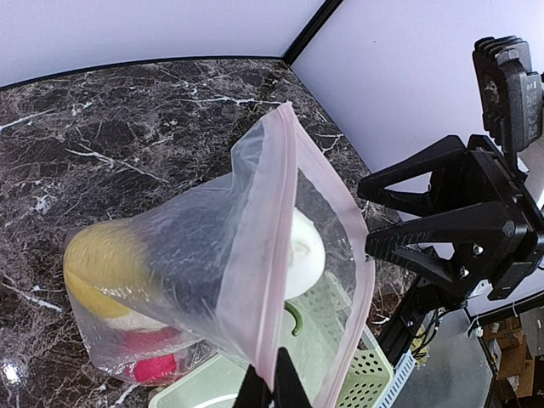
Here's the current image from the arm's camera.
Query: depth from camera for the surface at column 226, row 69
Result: 0.636 meters
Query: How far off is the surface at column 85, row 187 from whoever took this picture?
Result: 0.352 meters
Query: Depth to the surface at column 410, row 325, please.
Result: 0.531 meters
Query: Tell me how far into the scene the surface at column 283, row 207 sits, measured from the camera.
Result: 0.102 meters
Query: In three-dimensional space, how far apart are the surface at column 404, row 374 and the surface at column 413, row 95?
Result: 0.656 meters
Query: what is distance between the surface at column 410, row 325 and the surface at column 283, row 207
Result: 0.583 meters
